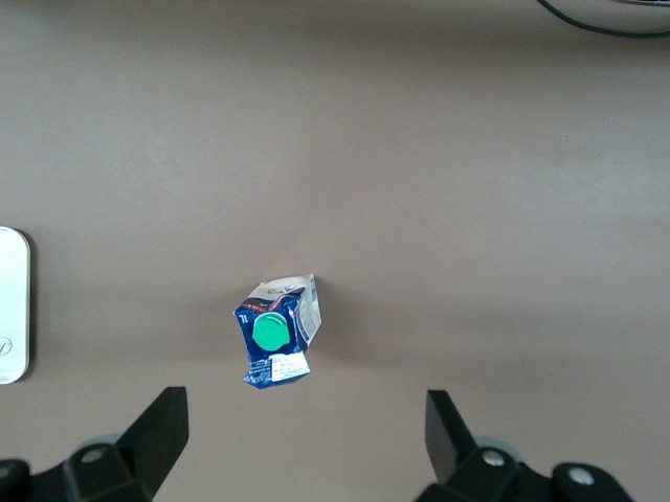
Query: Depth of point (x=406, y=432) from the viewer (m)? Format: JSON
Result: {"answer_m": 0.569}
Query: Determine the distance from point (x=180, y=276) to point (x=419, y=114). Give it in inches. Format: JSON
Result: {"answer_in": 15.4}
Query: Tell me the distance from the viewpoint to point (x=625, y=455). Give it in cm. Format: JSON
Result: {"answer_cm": 56.7}
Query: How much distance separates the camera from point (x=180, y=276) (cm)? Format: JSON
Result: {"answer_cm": 55.8}
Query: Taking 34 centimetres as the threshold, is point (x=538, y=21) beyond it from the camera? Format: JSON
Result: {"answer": true}
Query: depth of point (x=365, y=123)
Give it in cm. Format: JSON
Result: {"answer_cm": 53.9}
